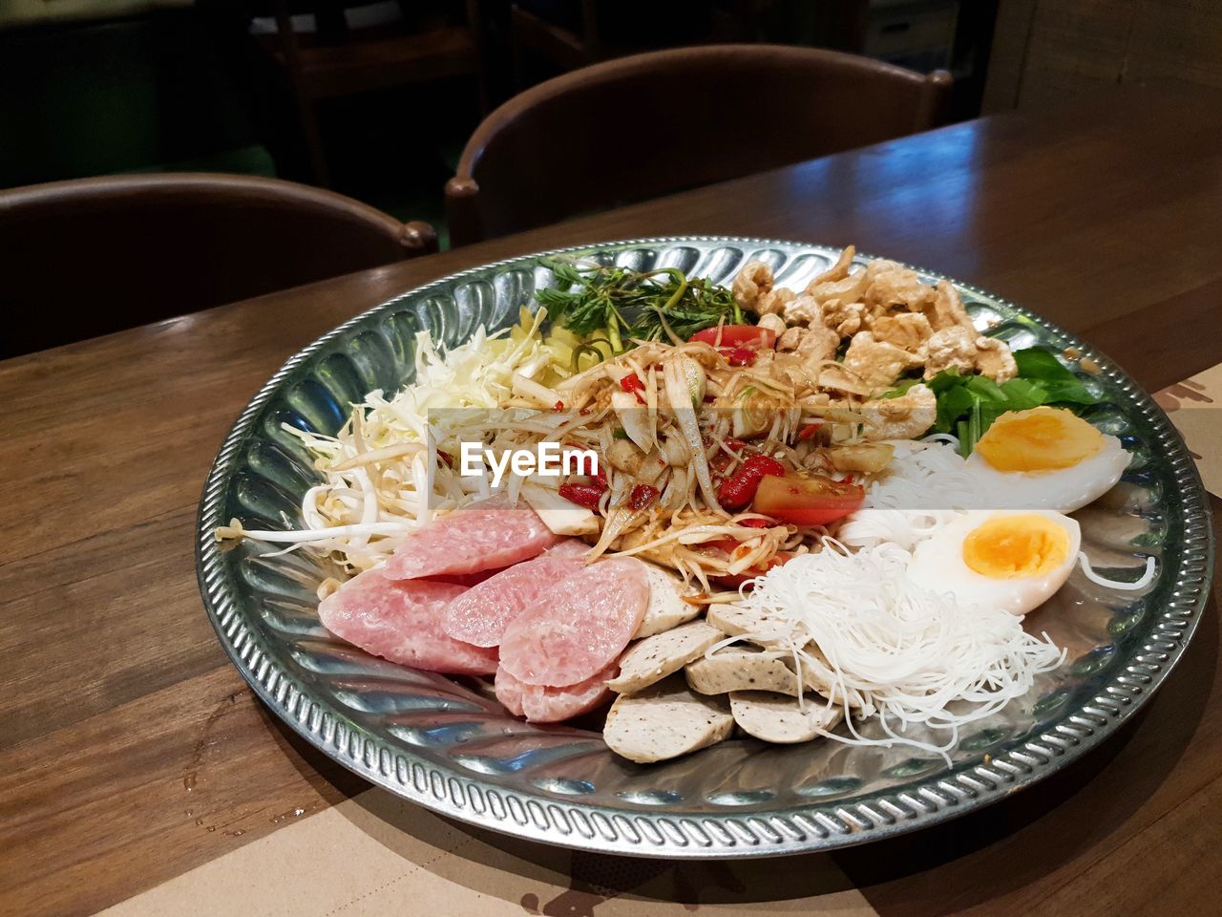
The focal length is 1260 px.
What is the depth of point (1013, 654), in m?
0.415
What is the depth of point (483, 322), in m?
0.615
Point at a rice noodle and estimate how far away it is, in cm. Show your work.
Location: (895, 643)
Edges: (754, 587), (1025, 693)
Span in pixels = √((1025 - 754)² + (693 - 587)²) = 291 px
Actual span ≈ 9.7 cm
Distance = focal length · actual span / span in pixels = 1260 · 9.7 / 291 = 42.0 cm
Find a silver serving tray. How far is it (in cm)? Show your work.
Location: (718, 779)
Edges: (204, 588), (1179, 647)
Span in pixels = √((1179 - 204)² + (647 - 588)²) = 977 px
Actual span ≈ 31.6 cm
Distance = focal length · actual span / span in pixels = 1260 · 31.6 / 977 = 40.8 cm
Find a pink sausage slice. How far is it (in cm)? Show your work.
Location: (472, 541)
Edges: (387, 563), (542, 523)
Span in pixels = √((542 - 387)² + (563 - 523)²) = 160 px
Actual span ≈ 6.0 cm
Distance = focal length · actual span / span in pixels = 1260 · 6.0 / 160 = 47.2 cm
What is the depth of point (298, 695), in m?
0.395
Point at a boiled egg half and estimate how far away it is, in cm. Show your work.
Location: (999, 558)
Edges: (908, 568), (1079, 548)
Span in pixels = √((1079 - 908)² + (568 - 548)²) = 172 px
Actual span ≈ 6.2 cm
Distance = focal length · actual span / span in pixels = 1260 · 6.2 / 172 = 45.4 cm
